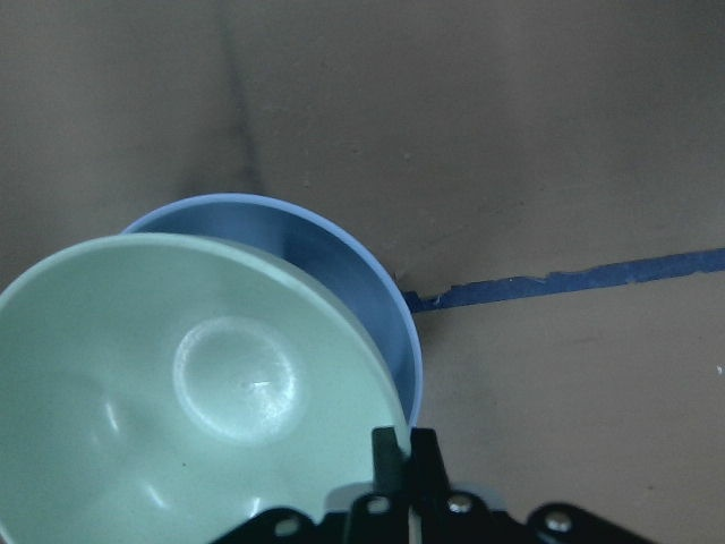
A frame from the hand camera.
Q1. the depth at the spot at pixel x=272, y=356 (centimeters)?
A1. 19.8 centimeters

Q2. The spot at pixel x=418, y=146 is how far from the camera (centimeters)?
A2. 22.4 centimeters

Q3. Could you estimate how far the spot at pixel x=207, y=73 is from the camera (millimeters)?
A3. 226 millimeters

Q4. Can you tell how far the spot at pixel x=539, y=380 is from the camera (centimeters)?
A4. 24.3 centimeters

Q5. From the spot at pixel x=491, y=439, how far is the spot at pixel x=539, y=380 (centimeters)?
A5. 3.8 centimeters

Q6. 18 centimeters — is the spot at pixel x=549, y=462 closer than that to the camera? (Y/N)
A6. N

